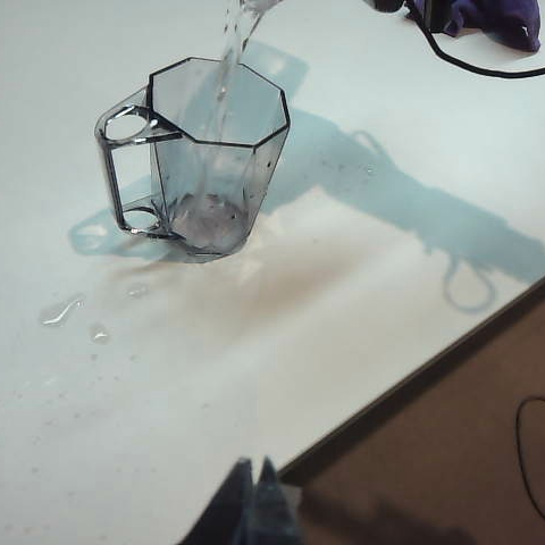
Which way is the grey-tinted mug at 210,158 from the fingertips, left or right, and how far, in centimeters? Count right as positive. -4.5
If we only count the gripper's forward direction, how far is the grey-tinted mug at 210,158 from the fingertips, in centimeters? 21.5
